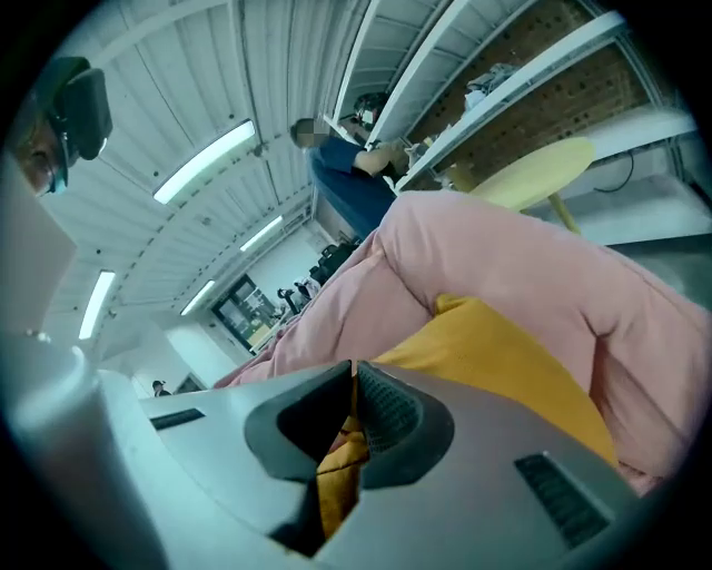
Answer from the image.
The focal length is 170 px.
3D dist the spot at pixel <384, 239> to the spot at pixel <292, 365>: 200 millimeters
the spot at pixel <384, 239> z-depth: 236 millimeters
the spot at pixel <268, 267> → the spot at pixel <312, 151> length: 4830 millimeters
